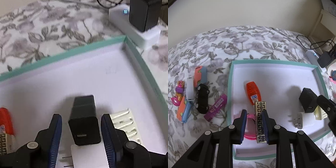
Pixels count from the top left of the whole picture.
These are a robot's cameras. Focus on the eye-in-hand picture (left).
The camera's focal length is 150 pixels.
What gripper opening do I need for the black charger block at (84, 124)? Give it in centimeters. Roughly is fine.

About 3 centimeters.

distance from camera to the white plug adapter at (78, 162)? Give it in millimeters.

About 150 millimeters.

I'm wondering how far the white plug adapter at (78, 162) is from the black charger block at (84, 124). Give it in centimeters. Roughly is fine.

About 5 centimeters.

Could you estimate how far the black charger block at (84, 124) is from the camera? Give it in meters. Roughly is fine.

About 0.15 meters.

